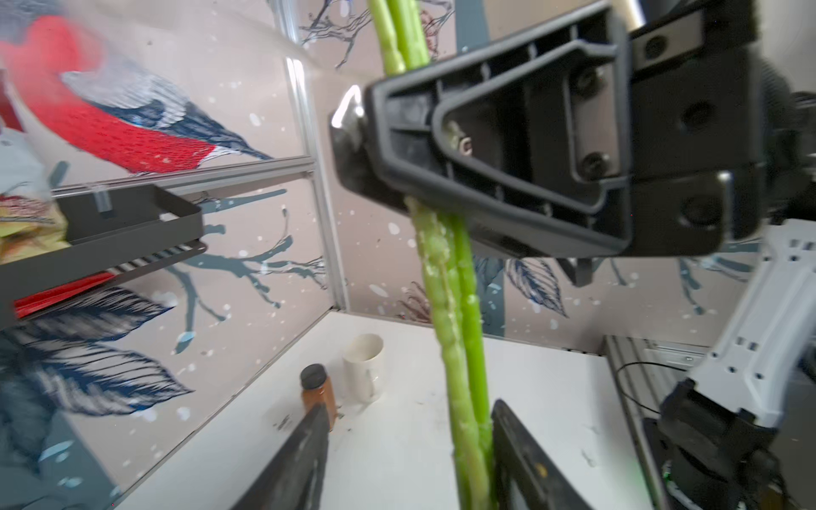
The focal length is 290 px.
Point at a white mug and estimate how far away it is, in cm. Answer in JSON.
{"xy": [358, 349], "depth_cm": 57.2}
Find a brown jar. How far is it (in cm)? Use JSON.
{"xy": [315, 381], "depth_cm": 47.4}
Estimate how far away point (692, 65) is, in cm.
7.9
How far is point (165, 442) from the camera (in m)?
0.52
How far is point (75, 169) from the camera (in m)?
0.41
